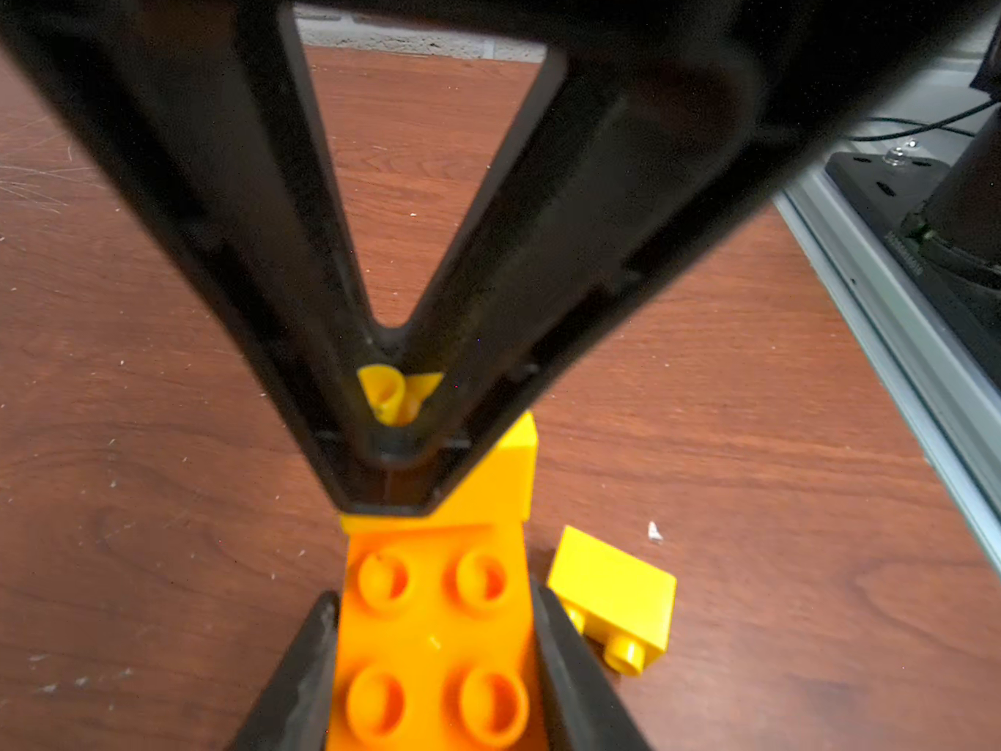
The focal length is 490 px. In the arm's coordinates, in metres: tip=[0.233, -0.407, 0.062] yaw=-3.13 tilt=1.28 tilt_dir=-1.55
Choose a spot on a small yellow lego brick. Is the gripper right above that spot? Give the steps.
Small yellow lego brick: at (612, 590)
Going straight down, the gripper lands at: (439, 604)
Gap right in the image ≈ 0.045 m
Gap up in the image ≈ 0.015 m
Image right, in the arm's axes = (cos(yaw), sin(yaw)) = (cos(-3.13), sin(-3.13)) = (-1.000, -0.012)
Image up, in the arm's axes = (-sin(yaw), cos(yaw)) = (0.012, -1.000)
Move = gap right * image right + gap up * image up = 0.045 * (-1.000, -0.012) + 0.015 * (0.012, -1.000) = (-0.045, -0.016) m
New position = tip + move = (0.233, -0.407) + (-0.045, -0.016) = (0.188, -0.423) m
Distance to move = sqrt((-0.045)^2 + (-0.016)^2) = 0.048 m
Lined up (within 0.02 m)? 0.048 >= 0.02, so no
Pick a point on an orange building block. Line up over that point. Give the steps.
Orange building block: at (437, 657)
Going straight down, the gripper lands at: (439, 604)
Gap right in the image ≈ -0.001 m
Gap up in the image ≈ -0.010 m
Image right, in the arm's axes = (cos(yaw), sin(yaw)) = (cos(-3.13), sin(-3.13)) = (-1.000, -0.012)
Image up, in the arm's axes = (-sin(yaw), cos(yaw)) = (0.012, -1.000)
Move = gap right * image right + gap up * image up = -0.001 * (-1.000, -0.012) + (-0.010) * (0.012, -1.000) = (0.001, 0.010) m
New position = tip + move = (0.233, -0.407) + (0.001, 0.010) = (0.234, -0.397) m
Distance to move = sqrt(0.001^2 + 0.010^2) = 0.010 m
Lined up before moving (within 0.02 m)? 0.010 < 0.02, so yes
